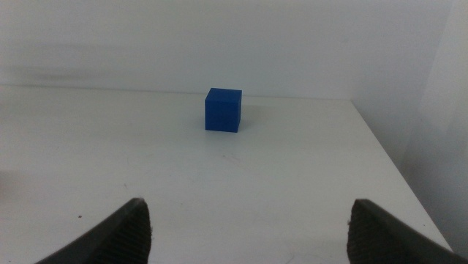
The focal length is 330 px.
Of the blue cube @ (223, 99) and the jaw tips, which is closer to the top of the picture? the blue cube @ (223, 99)
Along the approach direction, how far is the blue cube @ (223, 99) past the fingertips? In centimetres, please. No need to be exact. 37
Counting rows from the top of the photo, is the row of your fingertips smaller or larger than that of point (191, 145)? larger
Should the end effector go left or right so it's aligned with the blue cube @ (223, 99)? left
